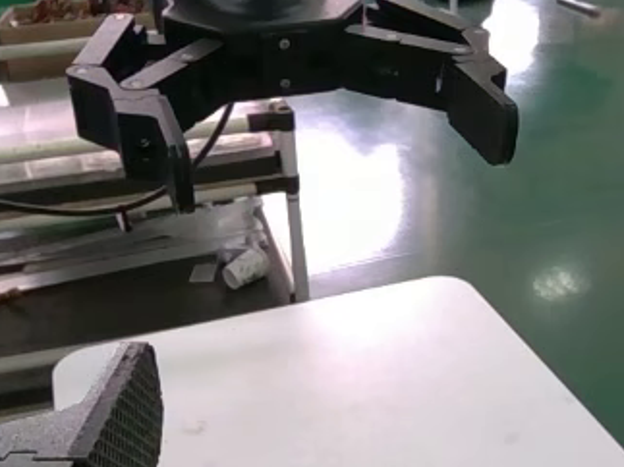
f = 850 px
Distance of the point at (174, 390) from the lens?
Roughly 99.1 centimeters.

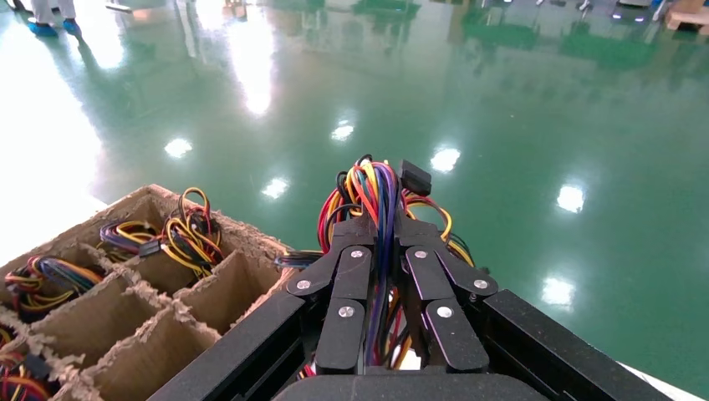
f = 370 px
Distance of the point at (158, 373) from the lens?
Roughly 36.1 centimeters.

